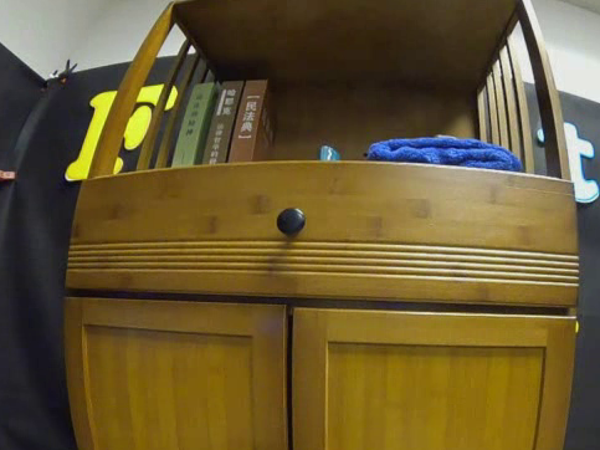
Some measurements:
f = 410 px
Q1. is point column 309, row 434 closer than 47 centimetres to the camera
Answer yes or no.
A1. yes

Q2. Depth-wise, point column 514, row 418 or point column 276, row 40: which comes first? Use a full sentence.
A2. Between point column 276, row 40 and point column 514, row 418, the nearer to the camera turns out to be point column 514, row 418.

Q3. Work out how far point column 309, row 434 is from point column 563, row 243. In cm, please. A rough figure will do. Use a full sentence.
A3. The actual distance between point column 309, row 434 and point column 563, row 243 is close to 33 centimetres.

Q4. Estimate depth: point column 251, row 71. In cm, please. A rough figure will do. Use a full sentence.
A4. The distance between the lens and point column 251, row 71 is 85 centimetres.

Q5. Need to know the nearer one: point column 563, row 243 or point column 121, row 127. Use a full sentence.
A5. In the depth comparison of point column 563, row 243 and point column 121, row 127, the closer one is point column 563, row 243.

